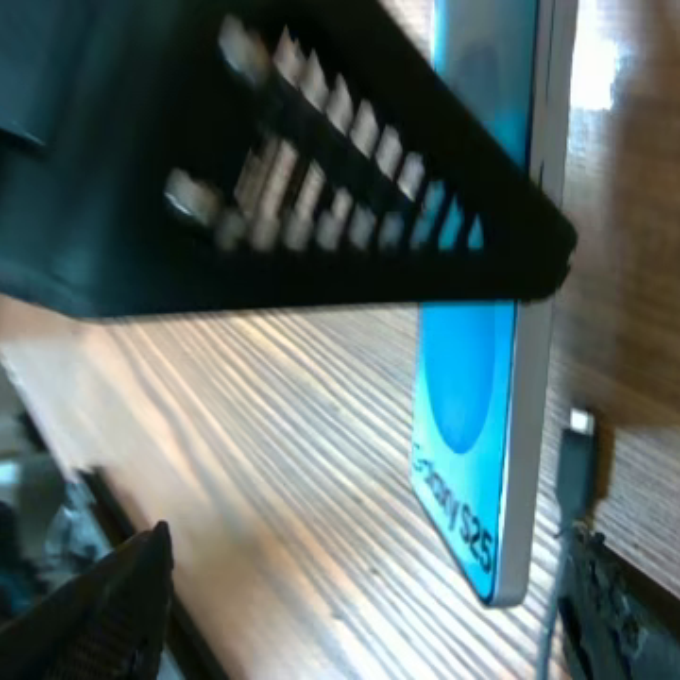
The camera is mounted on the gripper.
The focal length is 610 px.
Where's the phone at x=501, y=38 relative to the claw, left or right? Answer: right
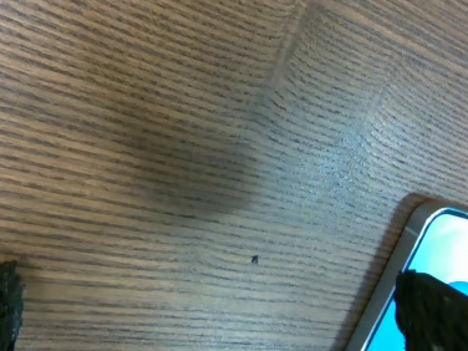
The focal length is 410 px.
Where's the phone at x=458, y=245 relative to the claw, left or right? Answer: right
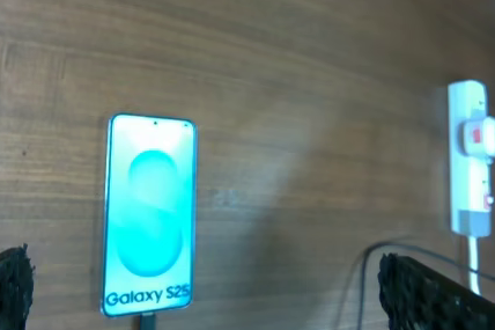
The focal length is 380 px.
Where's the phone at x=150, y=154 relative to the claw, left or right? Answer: left
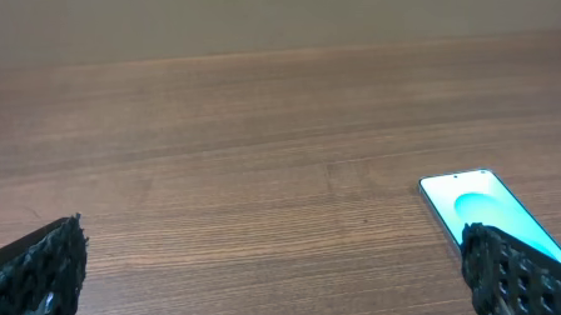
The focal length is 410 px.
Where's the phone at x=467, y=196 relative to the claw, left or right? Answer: right
